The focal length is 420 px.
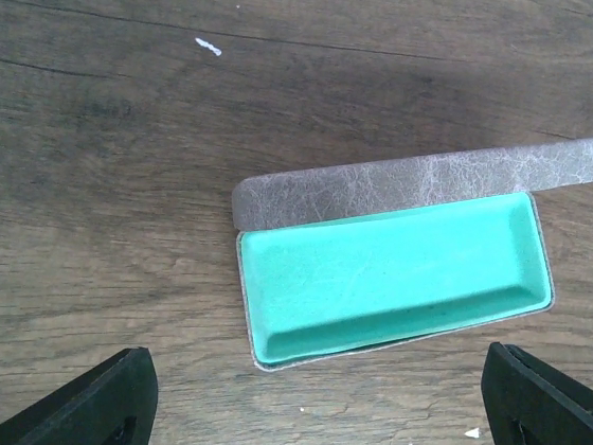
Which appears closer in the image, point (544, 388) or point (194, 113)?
point (544, 388)

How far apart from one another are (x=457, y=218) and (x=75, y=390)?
0.668ft

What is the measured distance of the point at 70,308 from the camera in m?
0.191

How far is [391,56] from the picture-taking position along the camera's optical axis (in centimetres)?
23.5

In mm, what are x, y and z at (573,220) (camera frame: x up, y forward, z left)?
(1, 241, -168)

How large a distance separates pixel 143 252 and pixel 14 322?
0.199ft

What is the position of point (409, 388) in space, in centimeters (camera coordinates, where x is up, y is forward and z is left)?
(-8.6, 21.1, -5.8)

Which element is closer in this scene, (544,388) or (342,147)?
(544,388)

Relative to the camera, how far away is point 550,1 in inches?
10.24

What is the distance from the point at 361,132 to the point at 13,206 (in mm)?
172

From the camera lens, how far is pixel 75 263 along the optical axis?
194 mm

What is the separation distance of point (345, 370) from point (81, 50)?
205mm

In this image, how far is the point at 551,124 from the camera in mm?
247

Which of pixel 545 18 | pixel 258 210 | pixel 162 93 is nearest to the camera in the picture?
pixel 258 210

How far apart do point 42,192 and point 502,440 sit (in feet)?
0.668

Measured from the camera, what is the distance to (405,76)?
0.235 m

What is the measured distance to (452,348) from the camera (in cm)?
21.8

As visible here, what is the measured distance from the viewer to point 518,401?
7.7 centimetres

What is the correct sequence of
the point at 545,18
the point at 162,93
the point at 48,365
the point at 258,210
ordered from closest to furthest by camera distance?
the point at 258,210, the point at 48,365, the point at 162,93, the point at 545,18

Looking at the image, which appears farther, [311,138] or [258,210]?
[311,138]

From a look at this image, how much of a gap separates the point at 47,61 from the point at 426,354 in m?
0.239

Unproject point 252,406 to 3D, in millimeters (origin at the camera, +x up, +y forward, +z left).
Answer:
(-87, 198, 21)

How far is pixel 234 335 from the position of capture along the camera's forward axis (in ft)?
0.659
